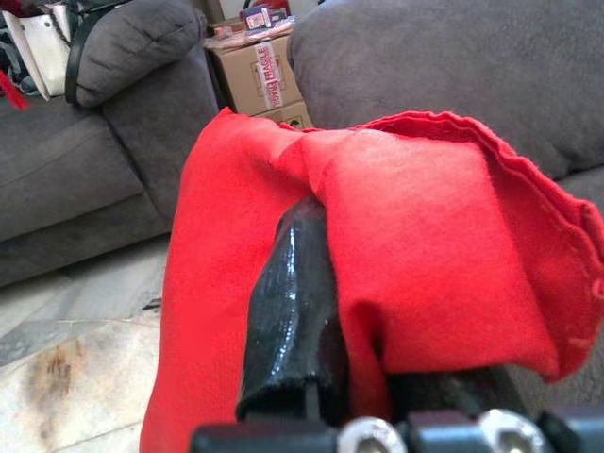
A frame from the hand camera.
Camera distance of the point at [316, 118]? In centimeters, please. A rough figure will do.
32 cm
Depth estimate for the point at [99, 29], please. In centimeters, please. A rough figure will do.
69 cm
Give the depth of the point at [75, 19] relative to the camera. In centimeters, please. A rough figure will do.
79 cm
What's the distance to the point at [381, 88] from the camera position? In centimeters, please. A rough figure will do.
27 cm
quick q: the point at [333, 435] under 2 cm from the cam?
No
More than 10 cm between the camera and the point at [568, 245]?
No
